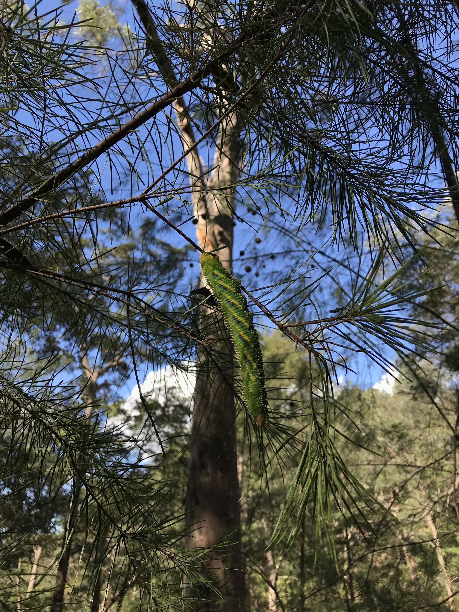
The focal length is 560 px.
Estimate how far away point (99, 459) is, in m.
0.41
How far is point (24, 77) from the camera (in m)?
0.39
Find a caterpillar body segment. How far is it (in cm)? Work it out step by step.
Pixel: (240, 333)
Opposite edges: (214, 255), (265, 422)
Apparent size = √((265 − 214)² + (422 − 255)²) = 175 px
Physical size ≈ 10.5 cm
Depth = focal length × physical size ÷ apparent size = 560 × 10.5 ÷ 175 = 33.6 cm
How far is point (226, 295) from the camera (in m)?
0.34
